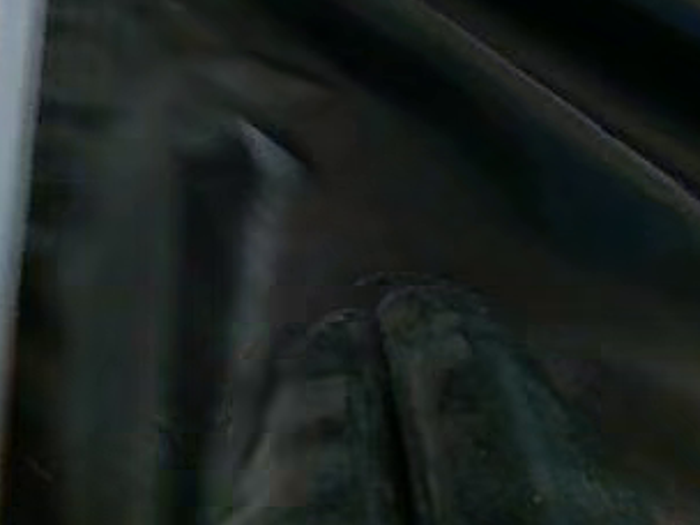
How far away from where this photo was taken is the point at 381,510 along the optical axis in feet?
0.207

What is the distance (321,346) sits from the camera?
0.082 meters

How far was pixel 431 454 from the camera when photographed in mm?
66

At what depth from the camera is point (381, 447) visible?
69mm

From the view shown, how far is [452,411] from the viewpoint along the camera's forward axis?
6.9 centimetres

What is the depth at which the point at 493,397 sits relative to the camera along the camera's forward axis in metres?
0.070
